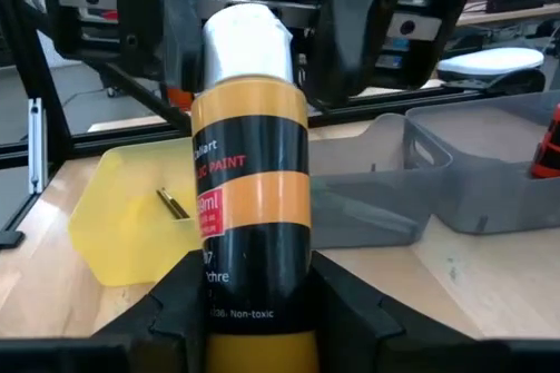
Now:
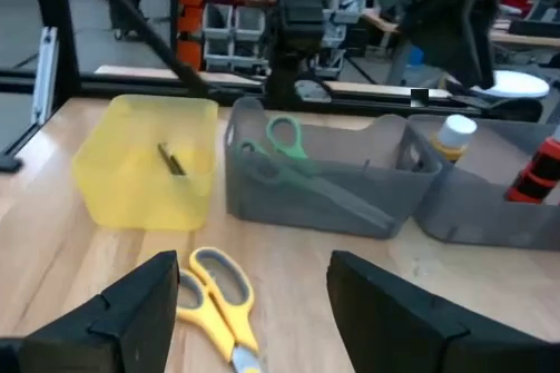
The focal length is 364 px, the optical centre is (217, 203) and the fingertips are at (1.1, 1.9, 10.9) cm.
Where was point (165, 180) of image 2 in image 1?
[168, 227]
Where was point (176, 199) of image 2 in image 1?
[182, 244]
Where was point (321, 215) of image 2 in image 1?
[338, 232]
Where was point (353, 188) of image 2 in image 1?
[364, 197]
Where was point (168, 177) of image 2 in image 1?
[171, 223]
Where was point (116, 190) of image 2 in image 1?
[116, 247]
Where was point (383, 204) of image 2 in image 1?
[399, 208]
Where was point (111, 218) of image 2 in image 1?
[118, 277]
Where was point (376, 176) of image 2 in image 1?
[386, 180]
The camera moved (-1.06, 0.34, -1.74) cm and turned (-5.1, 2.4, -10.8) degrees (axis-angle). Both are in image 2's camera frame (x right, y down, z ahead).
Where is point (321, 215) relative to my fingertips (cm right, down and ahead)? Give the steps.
Same point in image 1: (338, 232)
Lens distortion: small
Corrected for the turn = (338, 232) rotated by (5.1, -2.4, 10.8) degrees = (316, 220)
Disparity in x = 316 - 321 = -5 px, too small to triangulate
Estimated depth: about 34.8 cm
Right of the camera = (x - centre x) * depth / focal length = (321 - 217) * 34.8 / 364 = 9.9 cm
Down from the camera = (y - centre y) * depth / focal length = (215 - 203) * 34.8 / 364 = 1.1 cm
From the fingertips = (right, down, depth) - fingertips = (9.9, 1.1, 34.8) - (1.1, 1.9, 10.9) = (8.8, -0.8, 23.9) cm
Between the fingers? no
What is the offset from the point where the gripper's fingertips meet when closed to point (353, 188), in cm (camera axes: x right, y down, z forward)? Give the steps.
Same point in image 1: (364, 197)
Lens distortion: small
Corrected for the turn = (364, 197) rotated by (5.1, -2.4, 10.8) degrees = (348, 191)
Disparity in x = 348 - 353 = -5 px, too small to triangulate
Estimated depth: about 32.2 cm
Right of the camera = (x - centre x) * depth / focal length = (353 - 217) * 32.2 / 364 = 12.0 cm
Down from the camera = (y - centre y) * depth / focal length = (188 - 203) * 32.2 / 364 = -1.3 cm
From the fingertips = (right, down, depth) - fingertips = (12.0, -1.3, 32.2) - (1.1, 1.9, 10.9) = (10.9, -3.2, 21.3) cm
Between the fingers? no
